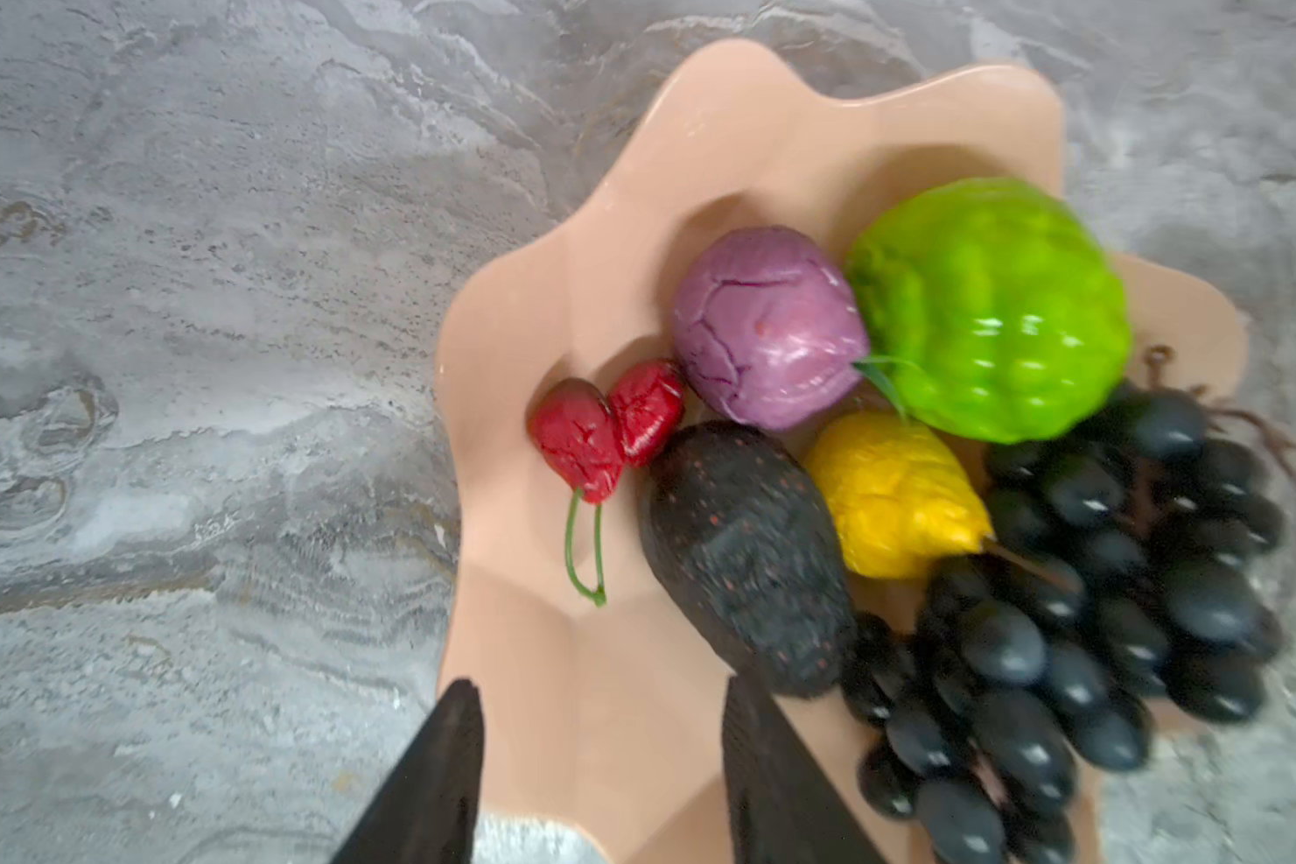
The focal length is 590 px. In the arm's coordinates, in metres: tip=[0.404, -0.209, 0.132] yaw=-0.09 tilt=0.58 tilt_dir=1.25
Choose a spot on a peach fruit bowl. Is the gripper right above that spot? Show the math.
Peach fruit bowl: pixel (598, 682)
Where the gripper would land: (553, 585)
Offset right in the picture ≈ 0.015 m
Offset up in the picture ≈ -0.029 m
Picture right, in the arm's axes = (cos(yaw), sin(yaw)) = (cos(-0.09), sin(-0.09)) = (0.996, -0.090)
Picture up, in the arm's axes = (-sin(yaw), cos(yaw)) = (0.090, 0.996)
Move = offset right × picture right + offset up × picture up = 0.015 × (0.996, -0.090) + (-0.029) × (0.090, 0.996) = (0.012, -0.030) m
Target = tip + move = (0.404, -0.209) + (0.012, -0.030) = (0.416, -0.239) m
Distance to move = √(0.012² + (-0.030)²) = 0.032 m
Lined up (within 0.02 m)? 0.032 ≥ 0.02, so no
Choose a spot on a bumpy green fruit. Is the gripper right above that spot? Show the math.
Bumpy green fruit: pixel (983, 281)
Where the gripper would land: (553, 585)
Offset right in the picture ≈ 0.103 m
Offset up in the picture ≈ 0.078 m
Picture right, in the arm's axes = (cos(yaw), sin(yaw)) = (cos(-0.09), sin(-0.09)) = (0.996, -0.090)
Picture up, in the arm's axes = (-sin(yaw), cos(yaw)) = (0.090, 0.996)
Move = offset right × picture right + offset up × picture up = 0.103 × (0.996, -0.090) + 0.078 × (0.090, 0.996) = (0.110, 0.068) m
Target = tip + move = (0.404, -0.209) + (0.110, 0.068) = (0.514, -0.141) m
Distance to move = √(0.110² + 0.068²) = 0.129 m
Lined up (within 0.02 m)? 0.129 ≥ 0.02, so no
